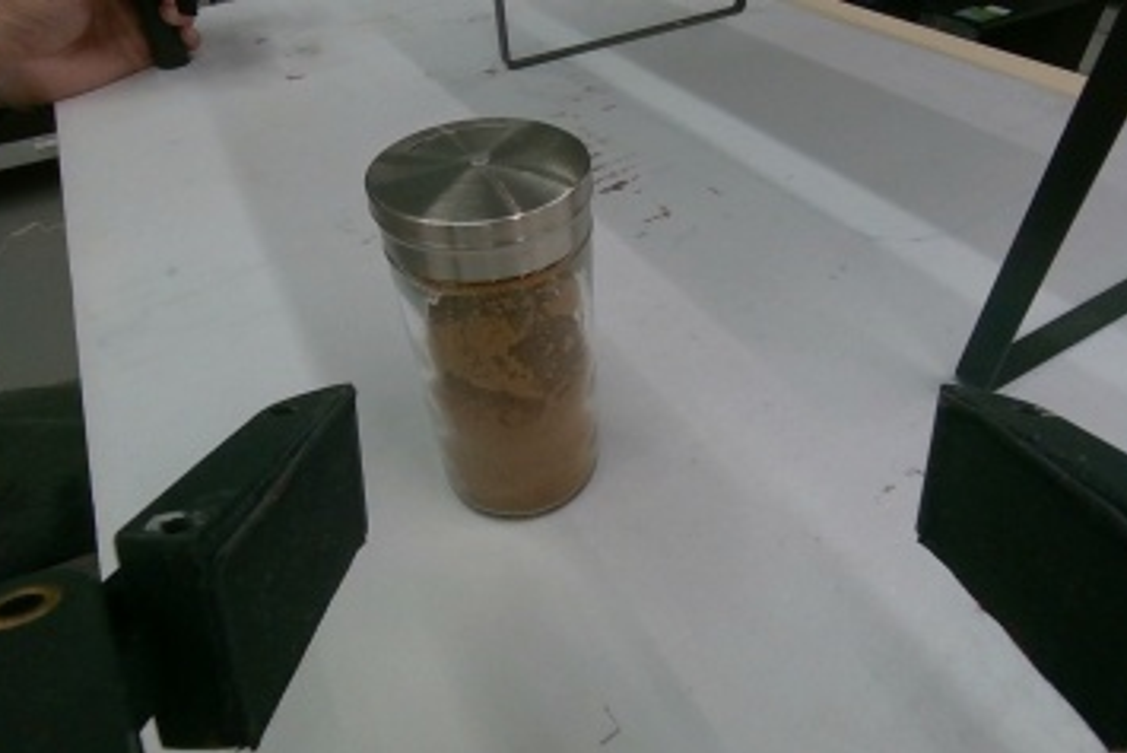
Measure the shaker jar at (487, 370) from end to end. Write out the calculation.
Real size ≈ 10.4 cm
Edge pixels: (475, 122), (494, 512)
Size in pixels = √((494 - 475)² + (512 - 122)²) = 390 px
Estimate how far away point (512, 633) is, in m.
0.18
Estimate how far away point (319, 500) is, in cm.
8.5
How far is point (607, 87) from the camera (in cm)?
42.8
